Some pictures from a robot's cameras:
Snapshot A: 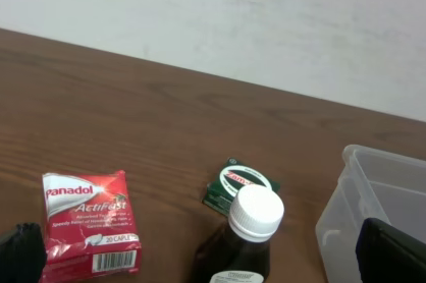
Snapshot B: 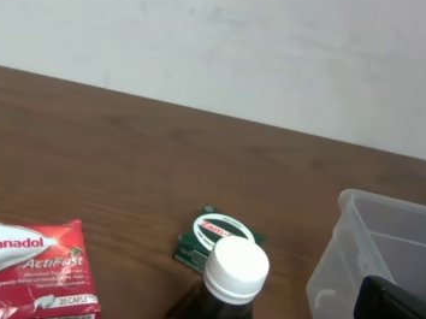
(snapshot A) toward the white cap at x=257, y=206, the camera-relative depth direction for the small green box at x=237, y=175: closer
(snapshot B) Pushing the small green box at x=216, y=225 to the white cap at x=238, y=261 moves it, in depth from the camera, closer
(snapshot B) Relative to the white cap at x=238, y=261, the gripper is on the left.
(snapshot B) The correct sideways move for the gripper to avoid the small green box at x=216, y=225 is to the left.
